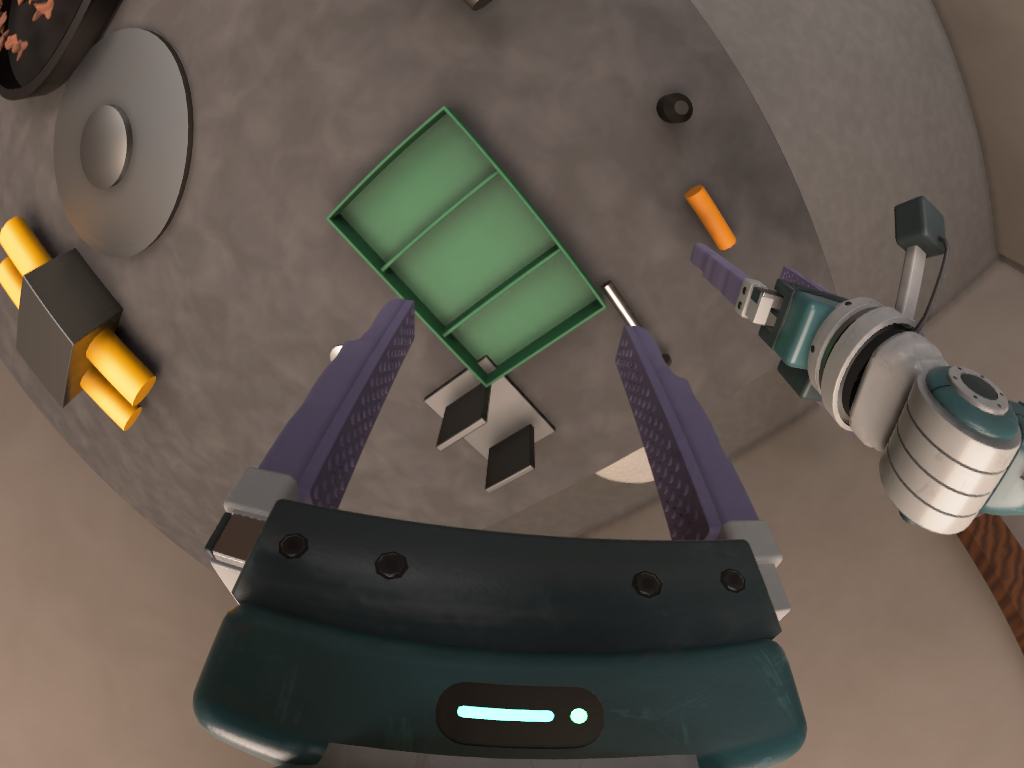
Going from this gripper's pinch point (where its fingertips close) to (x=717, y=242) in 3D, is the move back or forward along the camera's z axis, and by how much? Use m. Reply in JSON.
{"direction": "forward", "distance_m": 0.179}

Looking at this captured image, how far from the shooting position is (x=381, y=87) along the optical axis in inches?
11.58

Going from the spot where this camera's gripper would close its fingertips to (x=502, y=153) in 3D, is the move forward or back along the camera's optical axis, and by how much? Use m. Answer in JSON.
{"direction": "forward", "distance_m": 0.160}

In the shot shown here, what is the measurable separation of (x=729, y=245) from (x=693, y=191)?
59 mm

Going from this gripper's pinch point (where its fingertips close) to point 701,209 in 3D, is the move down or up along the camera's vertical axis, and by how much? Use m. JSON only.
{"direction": "up", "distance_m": 0.130}

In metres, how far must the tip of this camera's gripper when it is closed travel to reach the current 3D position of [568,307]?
0.242

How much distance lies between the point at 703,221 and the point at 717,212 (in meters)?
0.016

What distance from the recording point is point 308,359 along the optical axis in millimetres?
440

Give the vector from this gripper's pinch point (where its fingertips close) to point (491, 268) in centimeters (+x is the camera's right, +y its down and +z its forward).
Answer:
(-2.1, -8.3, 21.3)

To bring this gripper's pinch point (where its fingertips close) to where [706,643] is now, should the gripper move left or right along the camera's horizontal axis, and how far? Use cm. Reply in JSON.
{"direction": "right", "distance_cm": 2.5}

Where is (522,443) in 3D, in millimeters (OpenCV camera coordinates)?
(11, 62, 448)

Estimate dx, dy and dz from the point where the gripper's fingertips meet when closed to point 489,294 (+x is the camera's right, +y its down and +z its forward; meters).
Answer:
(-0.023, -0.061, 0.221)

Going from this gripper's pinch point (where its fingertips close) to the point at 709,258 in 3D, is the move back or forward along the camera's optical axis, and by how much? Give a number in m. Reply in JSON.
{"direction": "forward", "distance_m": 0.111}

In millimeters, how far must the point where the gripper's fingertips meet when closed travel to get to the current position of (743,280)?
158

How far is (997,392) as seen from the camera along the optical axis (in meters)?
0.094

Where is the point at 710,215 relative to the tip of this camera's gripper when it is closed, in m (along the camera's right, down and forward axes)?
(0.170, -0.125, 0.161)

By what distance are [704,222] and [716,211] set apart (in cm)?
1.5

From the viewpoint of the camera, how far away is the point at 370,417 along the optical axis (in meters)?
0.117

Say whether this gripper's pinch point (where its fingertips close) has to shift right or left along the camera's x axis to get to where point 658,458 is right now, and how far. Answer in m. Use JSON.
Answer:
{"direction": "right", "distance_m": 0.038}

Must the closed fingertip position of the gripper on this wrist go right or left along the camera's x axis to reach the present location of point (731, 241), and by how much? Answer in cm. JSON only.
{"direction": "right", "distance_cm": 19.5}
